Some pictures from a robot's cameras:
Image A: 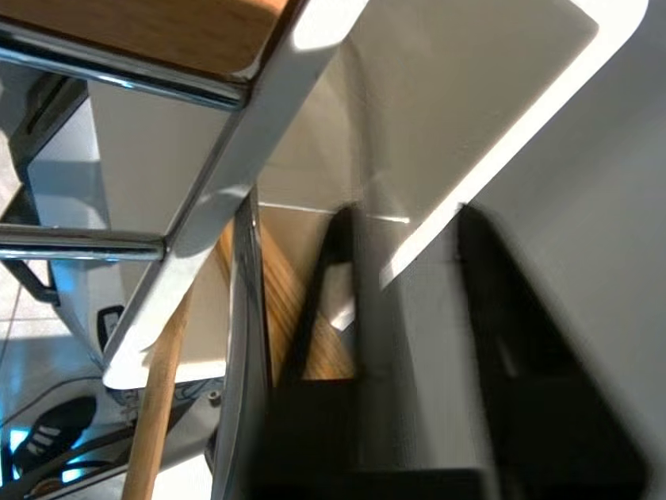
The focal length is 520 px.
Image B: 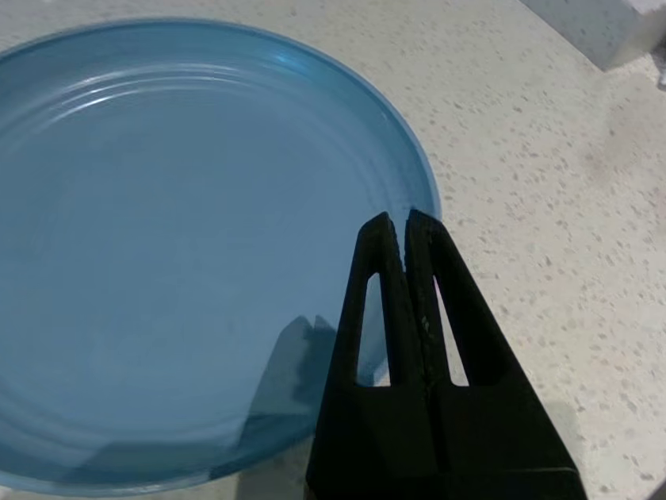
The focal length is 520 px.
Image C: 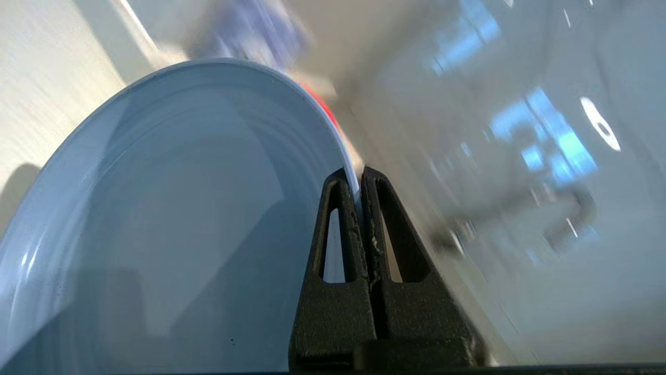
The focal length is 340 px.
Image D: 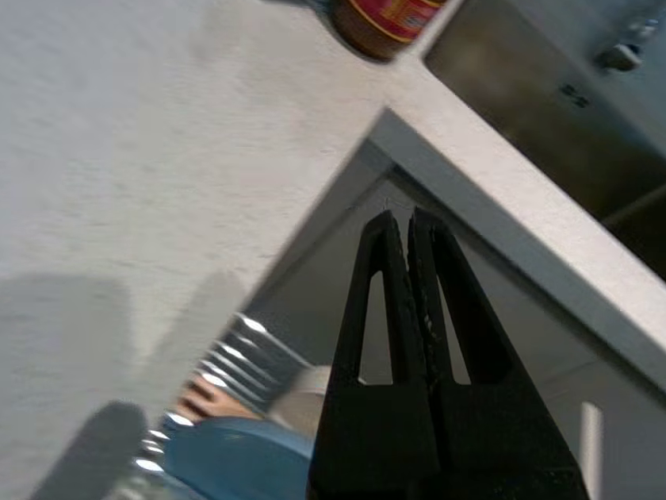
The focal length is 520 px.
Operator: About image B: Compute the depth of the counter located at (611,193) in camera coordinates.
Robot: 9.9 inches
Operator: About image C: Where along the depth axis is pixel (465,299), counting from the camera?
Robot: 32.9 inches
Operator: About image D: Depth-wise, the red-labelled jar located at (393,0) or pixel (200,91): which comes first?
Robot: pixel (200,91)
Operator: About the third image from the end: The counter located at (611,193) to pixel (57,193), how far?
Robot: 10.0 inches
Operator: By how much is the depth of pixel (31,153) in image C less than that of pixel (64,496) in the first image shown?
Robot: 4.8 inches
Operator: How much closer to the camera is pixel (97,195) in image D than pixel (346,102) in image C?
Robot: 26.1 inches
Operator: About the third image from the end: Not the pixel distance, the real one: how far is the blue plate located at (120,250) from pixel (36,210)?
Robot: 1.5 inches
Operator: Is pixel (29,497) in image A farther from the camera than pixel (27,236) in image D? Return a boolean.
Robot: true
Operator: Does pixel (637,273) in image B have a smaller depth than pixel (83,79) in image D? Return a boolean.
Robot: true
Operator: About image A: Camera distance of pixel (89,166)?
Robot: 21.4 inches
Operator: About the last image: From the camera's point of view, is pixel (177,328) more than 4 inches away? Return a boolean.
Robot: true
